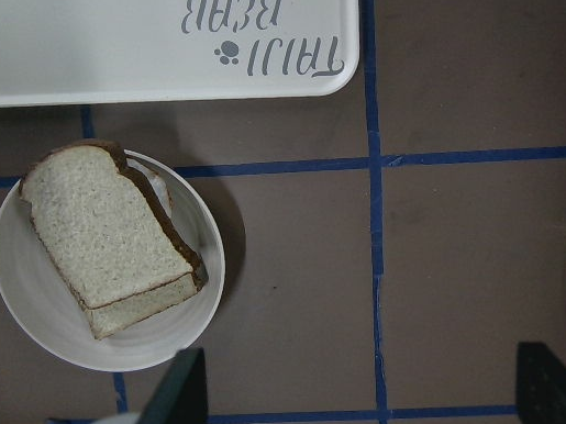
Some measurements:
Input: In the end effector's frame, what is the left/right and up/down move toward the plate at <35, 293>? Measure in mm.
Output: The gripper should go 268 millimeters to the left and 78 millimeters down.
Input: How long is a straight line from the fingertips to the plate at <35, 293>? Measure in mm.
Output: Approximately 403 millimeters.
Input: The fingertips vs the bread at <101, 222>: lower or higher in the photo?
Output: The fingertips are lower in the photo.
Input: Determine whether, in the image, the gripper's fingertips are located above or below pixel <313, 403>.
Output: The gripper's fingertips appear above pixel <313, 403> in the image.
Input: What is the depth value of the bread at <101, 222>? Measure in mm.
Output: It's 417 millimeters away.
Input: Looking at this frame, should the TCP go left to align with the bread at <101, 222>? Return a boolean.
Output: True
